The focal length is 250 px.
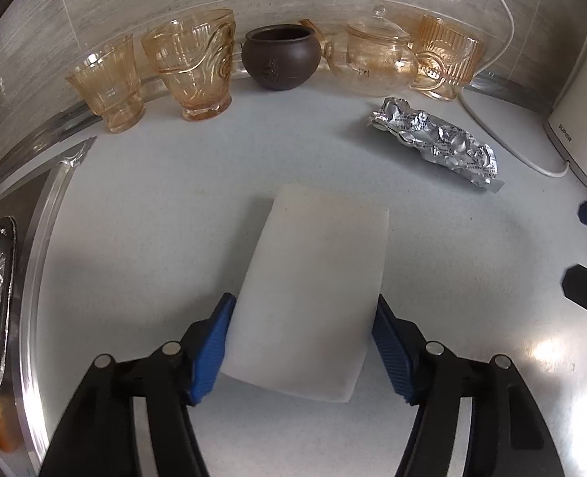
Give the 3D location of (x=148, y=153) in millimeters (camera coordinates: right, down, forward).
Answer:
(-124, -73, 180)

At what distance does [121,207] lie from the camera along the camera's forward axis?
15.5 centimetres

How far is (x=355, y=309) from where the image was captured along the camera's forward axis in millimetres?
104

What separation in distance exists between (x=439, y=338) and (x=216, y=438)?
5.09 inches

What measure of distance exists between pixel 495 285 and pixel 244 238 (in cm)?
16.3

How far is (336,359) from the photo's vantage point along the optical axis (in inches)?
3.73

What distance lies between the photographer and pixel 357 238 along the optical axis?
119mm

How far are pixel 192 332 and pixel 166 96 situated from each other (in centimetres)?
25.9

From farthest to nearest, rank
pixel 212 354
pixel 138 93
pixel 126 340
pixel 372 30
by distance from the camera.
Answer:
pixel 138 93, pixel 372 30, pixel 126 340, pixel 212 354

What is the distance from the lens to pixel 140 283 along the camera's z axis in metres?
0.130

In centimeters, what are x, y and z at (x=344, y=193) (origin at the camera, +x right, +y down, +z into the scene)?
(3.2, -2.9, 15.4)

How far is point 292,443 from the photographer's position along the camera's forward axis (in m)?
0.091

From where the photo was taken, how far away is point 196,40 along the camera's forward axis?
0.134 metres

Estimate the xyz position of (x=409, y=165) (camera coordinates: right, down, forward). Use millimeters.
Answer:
(85, -54, 165)

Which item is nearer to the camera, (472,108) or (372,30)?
(372,30)

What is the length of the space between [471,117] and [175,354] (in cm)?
32.5

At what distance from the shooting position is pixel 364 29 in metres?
0.157

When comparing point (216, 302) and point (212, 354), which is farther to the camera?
point (216, 302)

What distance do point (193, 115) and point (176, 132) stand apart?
0.022 m

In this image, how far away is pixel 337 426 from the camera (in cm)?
9.5

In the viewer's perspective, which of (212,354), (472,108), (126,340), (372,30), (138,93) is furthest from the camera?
(472,108)

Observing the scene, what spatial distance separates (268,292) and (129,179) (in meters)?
0.154

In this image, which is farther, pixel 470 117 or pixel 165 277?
pixel 470 117
